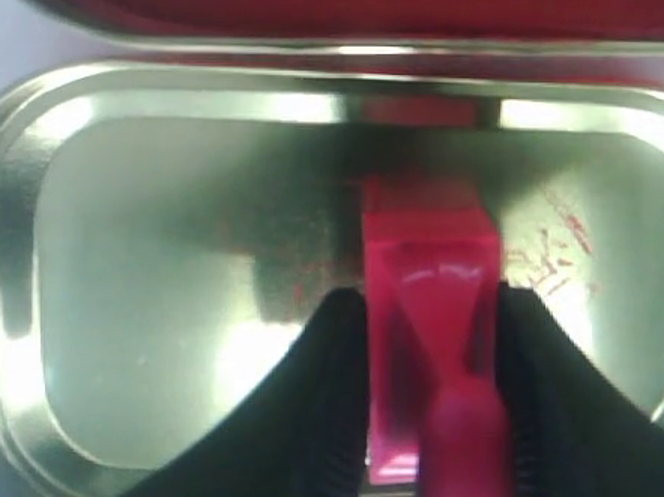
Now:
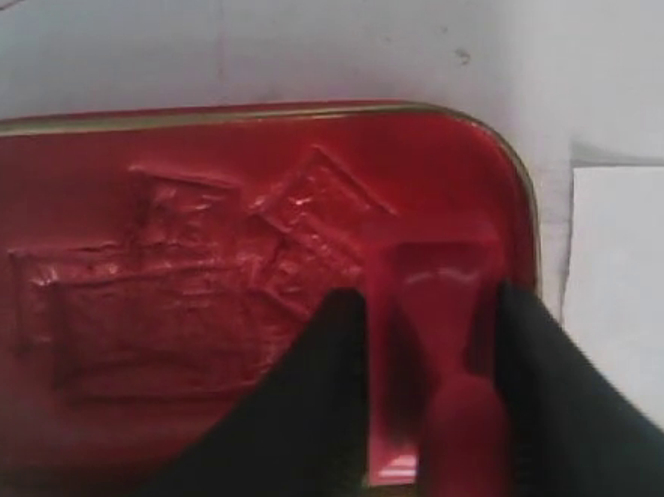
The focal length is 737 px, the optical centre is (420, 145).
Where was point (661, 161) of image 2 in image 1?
out of view
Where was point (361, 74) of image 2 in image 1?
out of view
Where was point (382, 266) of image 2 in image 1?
moved
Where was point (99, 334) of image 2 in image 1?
out of view
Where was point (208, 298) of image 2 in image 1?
out of view
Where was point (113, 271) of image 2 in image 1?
out of view
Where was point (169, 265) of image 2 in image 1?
out of view
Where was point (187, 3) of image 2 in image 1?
out of view
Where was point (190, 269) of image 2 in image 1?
out of view
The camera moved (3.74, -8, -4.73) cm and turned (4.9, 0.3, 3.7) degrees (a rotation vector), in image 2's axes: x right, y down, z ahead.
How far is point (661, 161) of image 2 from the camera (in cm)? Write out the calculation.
In image 1: out of view, so can't triangulate
Depth by eye ≈ 17.9 cm
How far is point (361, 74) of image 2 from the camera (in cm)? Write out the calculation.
In image 1: out of view, so can't triangulate
Depth by eye ≈ 16.8 cm
